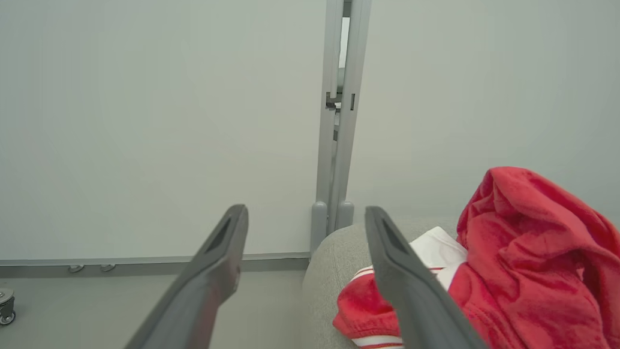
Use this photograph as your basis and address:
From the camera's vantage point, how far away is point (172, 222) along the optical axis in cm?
69.4

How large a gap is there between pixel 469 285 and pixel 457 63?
1.765 ft

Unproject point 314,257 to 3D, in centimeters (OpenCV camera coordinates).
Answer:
(0.8, 13.3, 46.2)

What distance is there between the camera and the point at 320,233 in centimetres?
74.7

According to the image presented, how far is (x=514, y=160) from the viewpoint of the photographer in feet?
2.404

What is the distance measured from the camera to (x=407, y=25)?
0.584 meters

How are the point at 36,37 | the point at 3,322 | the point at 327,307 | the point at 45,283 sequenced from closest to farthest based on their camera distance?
the point at 327,307, the point at 36,37, the point at 3,322, the point at 45,283

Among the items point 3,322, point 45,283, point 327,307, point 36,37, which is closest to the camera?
point 327,307

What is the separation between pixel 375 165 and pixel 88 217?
69.2 cm

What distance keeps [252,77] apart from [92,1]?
304 mm

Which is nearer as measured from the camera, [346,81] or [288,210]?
[346,81]

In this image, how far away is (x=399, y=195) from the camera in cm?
74.0

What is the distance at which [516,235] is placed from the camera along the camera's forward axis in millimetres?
241

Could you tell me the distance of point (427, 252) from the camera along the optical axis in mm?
293

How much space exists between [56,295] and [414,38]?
1023mm

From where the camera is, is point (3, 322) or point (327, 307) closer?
point (327, 307)

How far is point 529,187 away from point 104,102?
687 mm

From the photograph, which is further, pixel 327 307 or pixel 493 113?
pixel 493 113

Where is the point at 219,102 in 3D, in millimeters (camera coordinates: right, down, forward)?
(-185, -147, 598)

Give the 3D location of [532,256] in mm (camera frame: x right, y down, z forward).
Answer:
(158, 58, 208)

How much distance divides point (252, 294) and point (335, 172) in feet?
1.230

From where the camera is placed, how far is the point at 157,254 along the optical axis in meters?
0.727

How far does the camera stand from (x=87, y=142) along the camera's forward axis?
0.590 m
